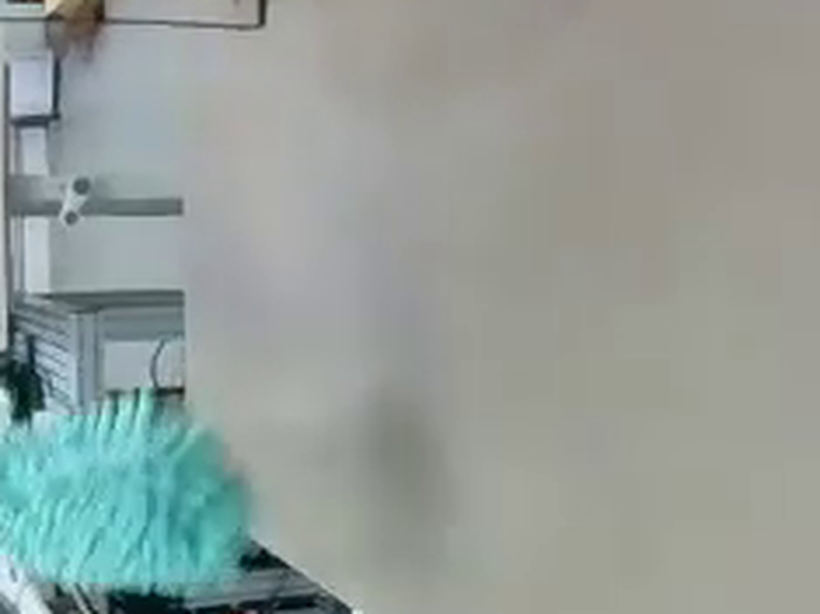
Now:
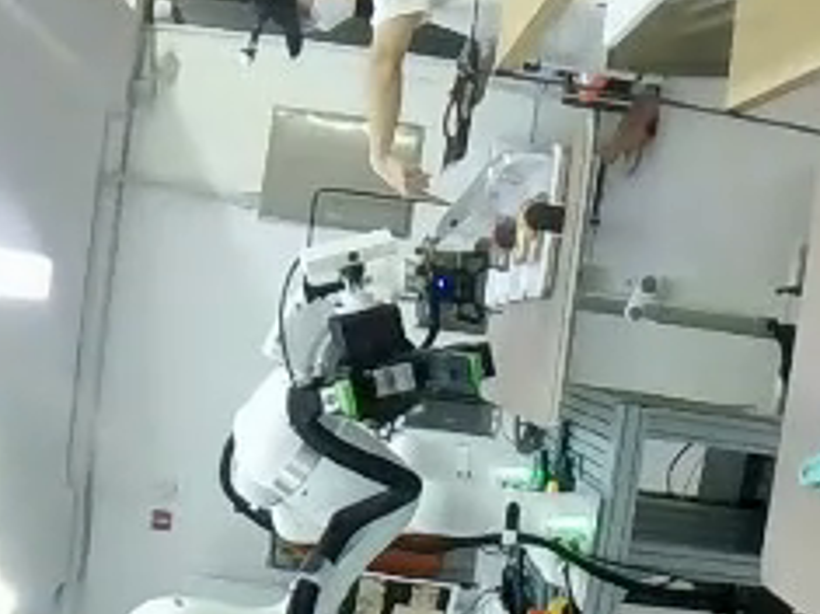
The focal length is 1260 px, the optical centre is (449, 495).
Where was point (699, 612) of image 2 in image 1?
hidden
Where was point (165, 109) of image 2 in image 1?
out of view
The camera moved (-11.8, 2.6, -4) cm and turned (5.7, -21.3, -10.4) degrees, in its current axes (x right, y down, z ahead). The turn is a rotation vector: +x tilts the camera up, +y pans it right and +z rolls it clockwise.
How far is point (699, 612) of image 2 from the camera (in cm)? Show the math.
Match in image 1: hidden, so can't triangulate
Depth by eye ≈ 277.4 cm
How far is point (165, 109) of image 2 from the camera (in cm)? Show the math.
Match in image 1: out of view, so can't triangulate
Depth by eye ≈ 587.7 cm
